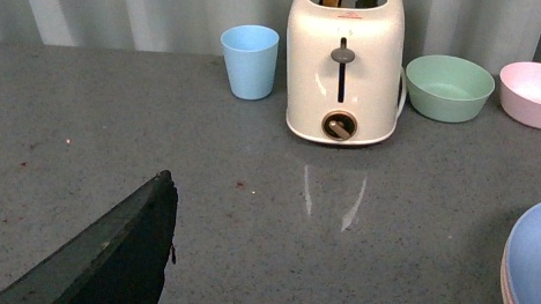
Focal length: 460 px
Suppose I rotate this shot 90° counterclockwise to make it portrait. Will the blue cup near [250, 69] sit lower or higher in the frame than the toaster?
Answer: lower
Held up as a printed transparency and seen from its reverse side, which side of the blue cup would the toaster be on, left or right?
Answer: left
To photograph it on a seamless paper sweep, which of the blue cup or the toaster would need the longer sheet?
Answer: the toaster
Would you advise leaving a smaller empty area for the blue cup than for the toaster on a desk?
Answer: yes
